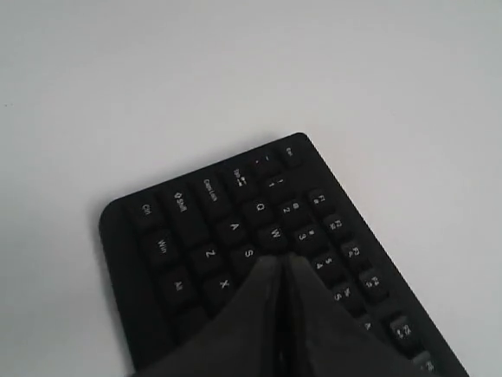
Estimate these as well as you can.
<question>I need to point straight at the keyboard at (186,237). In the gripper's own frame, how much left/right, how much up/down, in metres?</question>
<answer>0.050 to the left / 0.033 down</answer>
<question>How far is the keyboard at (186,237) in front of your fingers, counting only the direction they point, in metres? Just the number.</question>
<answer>0.110</answer>
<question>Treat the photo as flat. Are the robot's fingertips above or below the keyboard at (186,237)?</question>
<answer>below</answer>
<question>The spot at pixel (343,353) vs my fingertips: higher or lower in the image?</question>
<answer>lower</answer>
